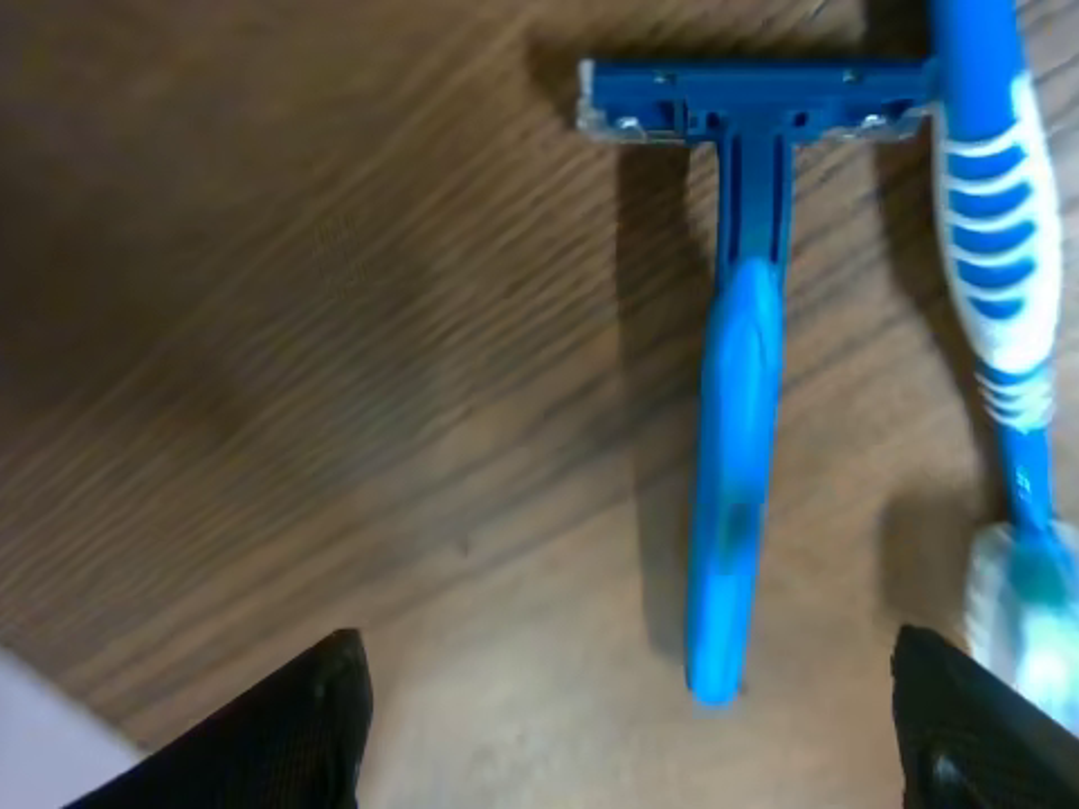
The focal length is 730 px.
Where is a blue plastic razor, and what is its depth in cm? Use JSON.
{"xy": [758, 108], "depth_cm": 9.6}
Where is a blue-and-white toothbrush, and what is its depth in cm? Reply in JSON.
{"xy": [1041, 603], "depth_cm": 11.7}
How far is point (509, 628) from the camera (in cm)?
15.3
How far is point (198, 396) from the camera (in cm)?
13.1
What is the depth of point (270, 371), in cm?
12.8
